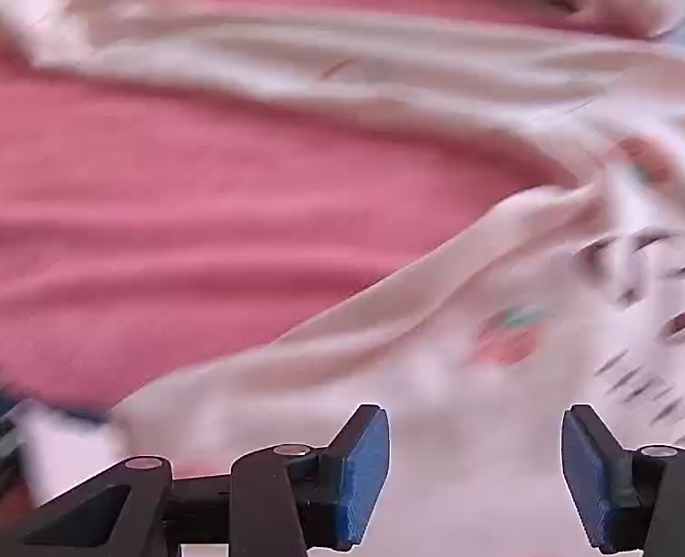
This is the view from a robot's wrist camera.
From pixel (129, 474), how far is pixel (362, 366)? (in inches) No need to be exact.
7 in.
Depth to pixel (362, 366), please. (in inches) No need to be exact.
10 in.
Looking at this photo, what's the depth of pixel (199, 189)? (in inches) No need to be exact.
13 in.
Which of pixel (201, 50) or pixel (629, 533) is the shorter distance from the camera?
Pixel (629, 533).
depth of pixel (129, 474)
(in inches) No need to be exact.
4 in.
